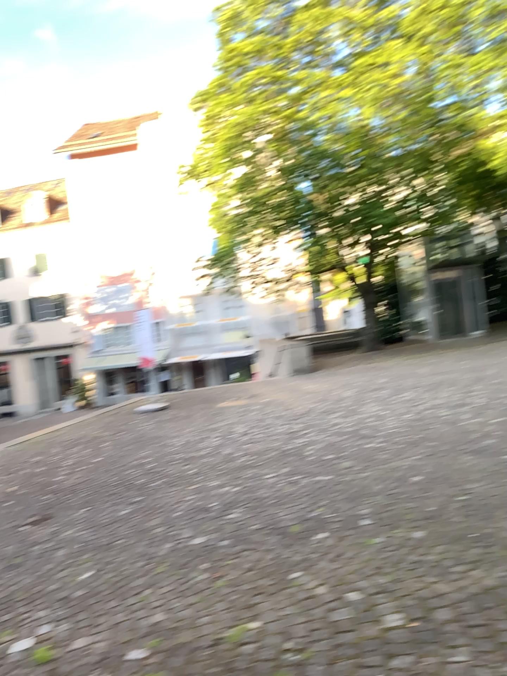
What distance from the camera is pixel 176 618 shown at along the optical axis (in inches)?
111

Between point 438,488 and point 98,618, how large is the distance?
2.45m

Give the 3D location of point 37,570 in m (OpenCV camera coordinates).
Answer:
(-1.47, 1.63, 3.82)

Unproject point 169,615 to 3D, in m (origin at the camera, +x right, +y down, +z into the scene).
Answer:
(-0.42, 1.45, 2.85)

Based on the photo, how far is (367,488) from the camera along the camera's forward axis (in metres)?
4.33

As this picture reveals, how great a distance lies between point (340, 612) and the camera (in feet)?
8.54

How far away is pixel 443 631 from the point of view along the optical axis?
2.33 metres

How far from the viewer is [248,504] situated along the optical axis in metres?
4.53

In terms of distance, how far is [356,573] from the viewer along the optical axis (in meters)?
2.99

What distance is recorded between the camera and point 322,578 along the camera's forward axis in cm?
299

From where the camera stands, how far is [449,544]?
10.4 ft

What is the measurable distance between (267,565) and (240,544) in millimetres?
434

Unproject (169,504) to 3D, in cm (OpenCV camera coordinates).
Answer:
(-72, 150, 486)

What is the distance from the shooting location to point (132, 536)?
424cm
